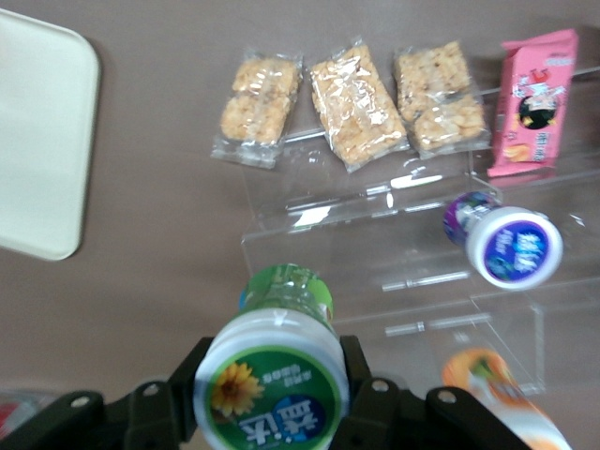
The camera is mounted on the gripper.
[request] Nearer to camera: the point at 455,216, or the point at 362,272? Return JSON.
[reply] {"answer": "point at 455,216"}
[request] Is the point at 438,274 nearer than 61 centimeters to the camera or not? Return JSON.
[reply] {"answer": true}
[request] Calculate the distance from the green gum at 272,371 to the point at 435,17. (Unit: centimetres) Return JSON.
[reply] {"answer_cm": 37.6}
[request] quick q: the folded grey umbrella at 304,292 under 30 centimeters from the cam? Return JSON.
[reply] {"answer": null}
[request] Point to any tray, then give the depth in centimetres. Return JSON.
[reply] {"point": [42, 131], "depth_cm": 41.0}
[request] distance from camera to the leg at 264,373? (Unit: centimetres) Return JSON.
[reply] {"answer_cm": null}
